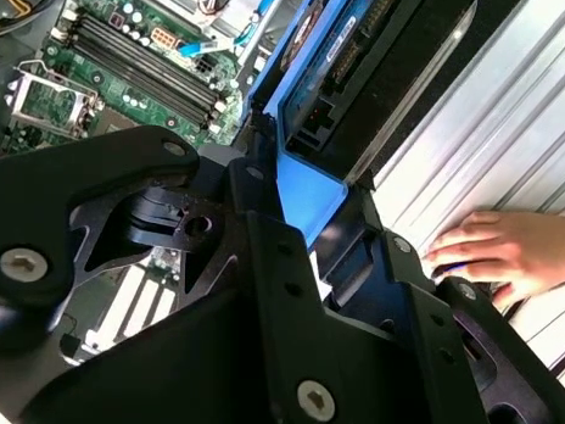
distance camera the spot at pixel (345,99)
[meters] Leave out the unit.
0.142

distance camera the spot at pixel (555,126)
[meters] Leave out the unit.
0.449

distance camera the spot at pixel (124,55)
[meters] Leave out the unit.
0.407

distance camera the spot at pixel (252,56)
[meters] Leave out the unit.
0.289

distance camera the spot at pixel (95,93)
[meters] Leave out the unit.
0.425

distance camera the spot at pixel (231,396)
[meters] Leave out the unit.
0.067

